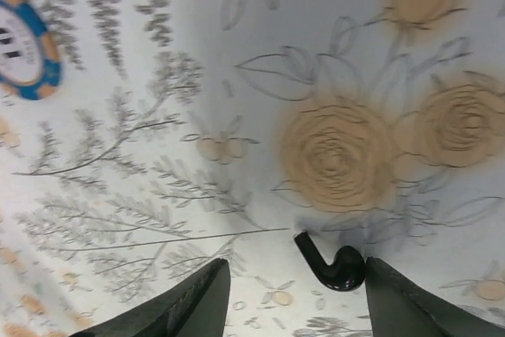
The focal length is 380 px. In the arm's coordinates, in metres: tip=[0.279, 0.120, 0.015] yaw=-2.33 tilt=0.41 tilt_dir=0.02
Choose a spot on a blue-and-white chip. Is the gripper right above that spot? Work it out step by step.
Blue-and-white chip: pixel (9, 37)
Spot straight below the gripper: (303, 249)
Gap right in the picture ≈ -0.112 m
Gap up in the picture ≈ 0.076 m
Picture right, in the arm's axes = (cos(yaw), sin(yaw)) = (cos(-2.33), sin(-2.33)) = (-0.688, -0.725)
Picture up, in the arm's axes = (-sin(yaw), cos(yaw)) = (0.725, -0.688)
Move = gap right × picture right + gap up × picture up = -0.112 × (-0.688, -0.725) + 0.076 × (0.725, -0.688) = (0.132, 0.029) m
Target = tip + move = (0.279, 0.120) + (0.132, 0.029) = (0.411, 0.149) m
Distance to move = √(0.132² + 0.029²) = 0.135 m
Lined up (within 0.02 m)? 0.135 ≥ 0.02, so no
